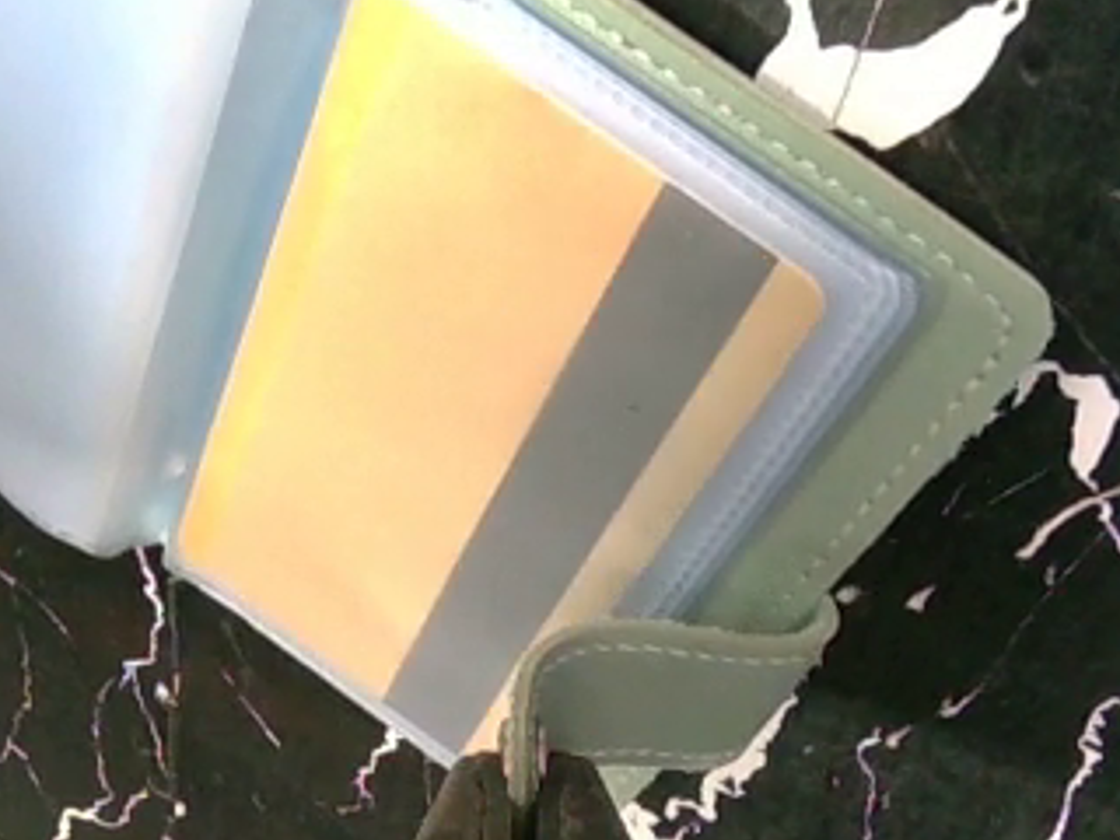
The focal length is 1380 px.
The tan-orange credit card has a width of 5.5 cm.
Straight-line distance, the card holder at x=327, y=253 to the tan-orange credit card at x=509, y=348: 2.4 cm.
